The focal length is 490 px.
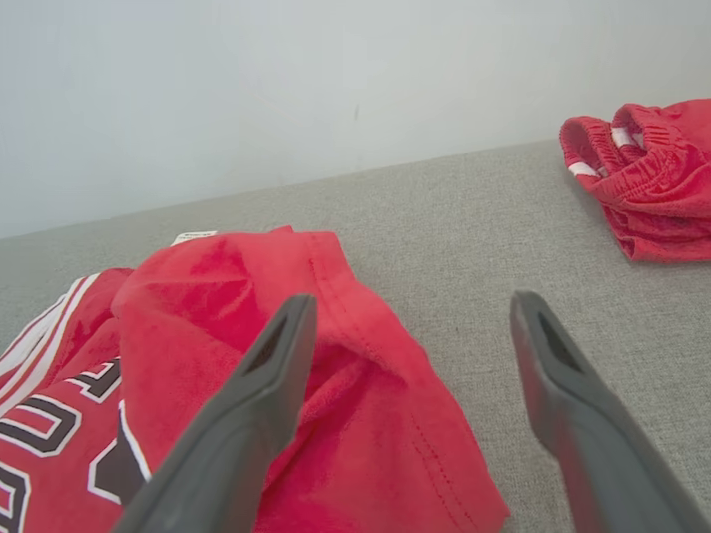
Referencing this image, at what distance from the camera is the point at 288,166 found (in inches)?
23.71

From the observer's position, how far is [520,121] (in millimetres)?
525

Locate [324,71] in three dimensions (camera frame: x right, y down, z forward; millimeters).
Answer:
(-32, -207, 526)

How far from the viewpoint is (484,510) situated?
0.156m

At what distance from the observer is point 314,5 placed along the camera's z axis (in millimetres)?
487

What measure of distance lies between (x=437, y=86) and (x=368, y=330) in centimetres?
42.0

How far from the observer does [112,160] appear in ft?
2.070

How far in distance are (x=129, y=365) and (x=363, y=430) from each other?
90 millimetres

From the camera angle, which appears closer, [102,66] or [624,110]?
[624,110]

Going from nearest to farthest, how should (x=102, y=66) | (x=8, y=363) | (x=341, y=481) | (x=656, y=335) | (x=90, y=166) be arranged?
(x=341, y=481)
(x=656, y=335)
(x=8, y=363)
(x=102, y=66)
(x=90, y=166)

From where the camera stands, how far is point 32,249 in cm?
46.3

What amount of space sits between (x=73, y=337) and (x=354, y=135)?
0.362 m

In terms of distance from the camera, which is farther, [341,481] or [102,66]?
[102,66]

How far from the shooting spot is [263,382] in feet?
0.280

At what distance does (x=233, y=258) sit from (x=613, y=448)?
19.1 cm

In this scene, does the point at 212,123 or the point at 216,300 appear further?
the point at 212,123

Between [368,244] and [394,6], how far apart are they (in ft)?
0.942

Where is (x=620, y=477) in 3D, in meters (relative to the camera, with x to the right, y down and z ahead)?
(0.037, 0.030, 0.064)

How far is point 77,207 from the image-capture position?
680 millimetres

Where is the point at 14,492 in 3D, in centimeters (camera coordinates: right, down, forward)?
(-13.3, 8.9, 21.1)

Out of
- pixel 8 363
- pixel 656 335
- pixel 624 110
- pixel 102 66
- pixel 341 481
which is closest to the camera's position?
pixel 341 481

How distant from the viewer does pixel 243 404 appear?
0.082 meters

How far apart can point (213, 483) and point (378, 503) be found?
0.110 meters
